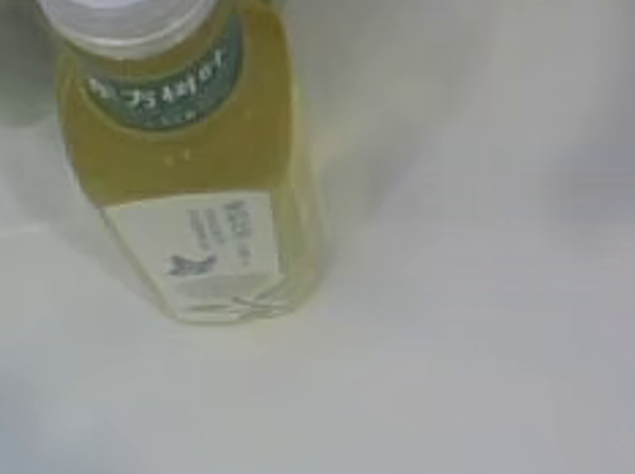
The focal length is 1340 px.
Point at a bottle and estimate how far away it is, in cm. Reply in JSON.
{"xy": [175, 66], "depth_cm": 29.6}
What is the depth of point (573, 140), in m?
0.465
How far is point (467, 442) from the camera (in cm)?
44.7
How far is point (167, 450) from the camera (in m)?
0.458
